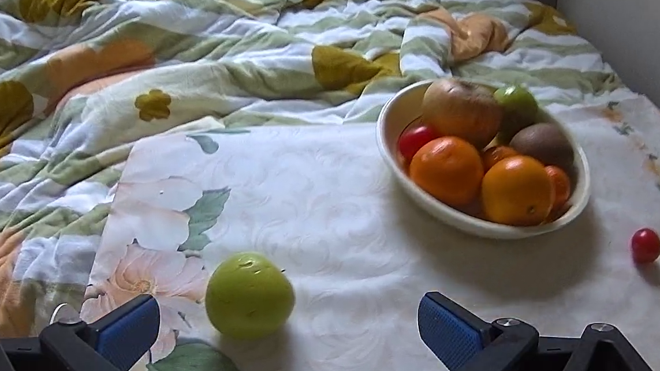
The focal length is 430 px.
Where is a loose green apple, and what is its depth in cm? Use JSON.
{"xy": [248, 296], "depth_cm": 24.1}
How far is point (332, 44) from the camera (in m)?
0.890
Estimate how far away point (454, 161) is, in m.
0.296
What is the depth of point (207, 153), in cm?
38.9
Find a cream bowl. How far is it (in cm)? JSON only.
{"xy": [575, 202], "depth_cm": 29.2}
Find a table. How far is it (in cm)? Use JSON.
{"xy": [346, 213], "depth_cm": 33.3}
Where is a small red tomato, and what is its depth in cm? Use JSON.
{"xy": [647, 246], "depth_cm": 26.5}
